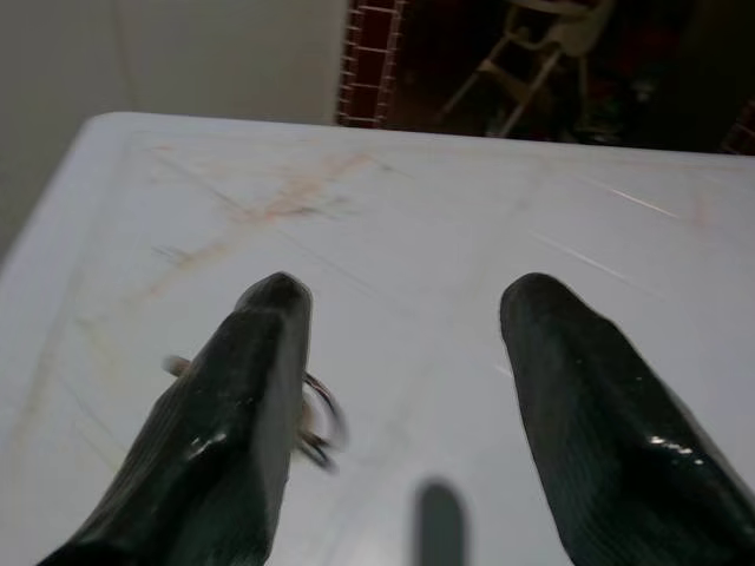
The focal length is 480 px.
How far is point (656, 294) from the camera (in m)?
0.255
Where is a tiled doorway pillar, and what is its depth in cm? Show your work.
Position in the image: (373, 28)
Edge pixels: (342, 58), (396, 65)
Apparent size = sqrt((396 - 342)^2 + (65 - 58)^2) = 54 px
Real size: about 7.8 cm
Distance = focal length * real size / apparent size = 480 * 7.8 / 54 = 69.3 cm
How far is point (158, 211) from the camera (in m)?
0.240
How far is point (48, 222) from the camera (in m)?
0.219
